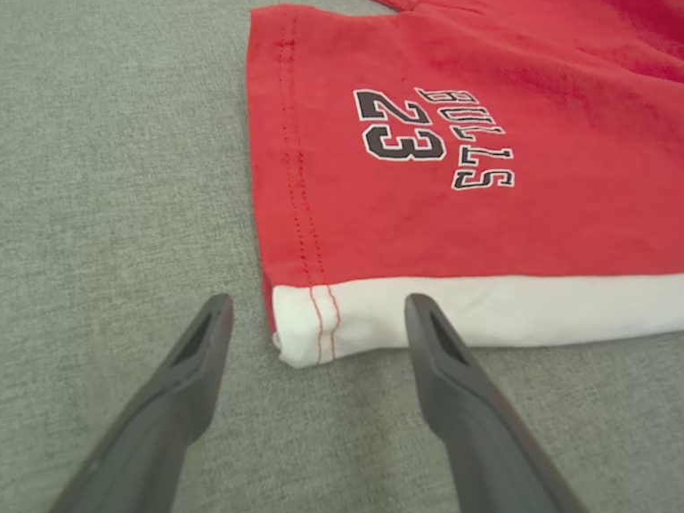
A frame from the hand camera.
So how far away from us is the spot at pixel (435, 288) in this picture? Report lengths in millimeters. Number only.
134
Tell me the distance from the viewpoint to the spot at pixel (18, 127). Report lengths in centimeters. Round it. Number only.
14
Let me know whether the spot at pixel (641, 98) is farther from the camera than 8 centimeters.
yes
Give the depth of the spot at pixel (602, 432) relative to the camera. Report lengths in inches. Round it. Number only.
5
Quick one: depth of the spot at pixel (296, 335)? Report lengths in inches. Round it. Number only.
4
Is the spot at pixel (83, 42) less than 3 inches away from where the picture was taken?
no
